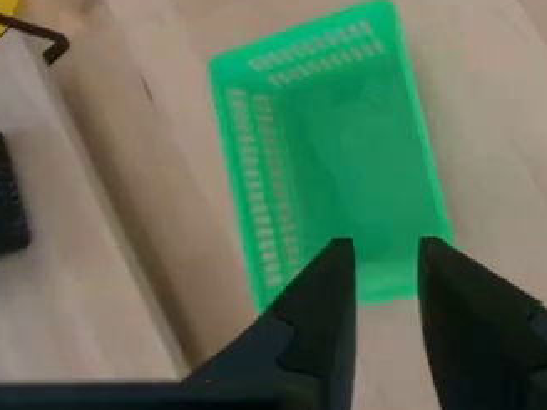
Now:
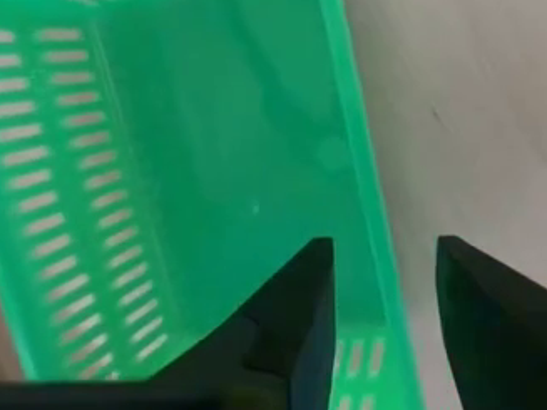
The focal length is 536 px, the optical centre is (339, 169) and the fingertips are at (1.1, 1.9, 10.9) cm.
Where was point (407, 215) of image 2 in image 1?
[452, 185]
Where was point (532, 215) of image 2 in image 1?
[512, 178]
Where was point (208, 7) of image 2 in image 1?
[336, 84]
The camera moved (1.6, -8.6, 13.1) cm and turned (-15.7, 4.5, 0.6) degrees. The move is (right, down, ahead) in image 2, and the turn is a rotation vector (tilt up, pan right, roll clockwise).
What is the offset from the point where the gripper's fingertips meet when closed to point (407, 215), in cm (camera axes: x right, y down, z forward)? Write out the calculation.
Match in image 1: (452, 185)
Lens distortion: small
With the camera's turn undone = (452, 185) rotated by (15.7, -4.5, -0.6) degrees = (411, 35)
Shift in y = 35 - 215 = -180 px
Pixels from centre = 35 - 169 = -134 px
Depth = (focal length * move down - pixels from centre * move ahead) / shift = (536 * (-8.6) - (-134) * 13.1) / (-180) = (-4609.6 - (-1755.4)) / (-180) = -2854.2 / (-180) = 15.9 cm
Right of the camera = (x - centre x) * depth / focal length = (407 - 339) * 15.9 / 536 = 2.0 cm
Down from the camera = (y - centre y) * depth / focal length = (215 - 169) * 15.9 / 536 = 1.4 cm
Offset = (right, down, depth) - fingertips = (2.0, 1.4, 15.9) - (1.1, 1.9, 10.9) = (0.9, -0.5, 5.0) cm
Between the fingers? no
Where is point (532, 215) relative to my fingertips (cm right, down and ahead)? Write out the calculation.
Match in image 1: (512, 178)
Lens distortion: small
With the camera's turn undone = (512, 178) rotated by (15.7, -4.5, -0.6) degrees = (471, 28)
Shift in y = 28 - 215 = -187 px
Pixels from centre = 28 - 169 = -141 px
Depth = (focal length * move down - pixels from centre * move ahead) / shift = (536 * (-8.6) - (-141) * 13.1) / (-187) = (-4609.6 - (-1847.1)) / (-187) = -2762.5 / (-187) = 14.8 cm
Right of the camera = (x - centre x) * depth / focal length = (532 - 339) * 14.8 / 536 = 5.3 cm
Down from the camera = (y - centre y) * depth / focal length = (215 - 169) * 14.8 / 536 = 1.3 cm
Offset = (right, down, depth) - fingertips = (5.3, 1.3, 14.8) - (1.1, 1.9, 10.9) = (4.2, -0.6, 3.9) cm
Between the fingers? no
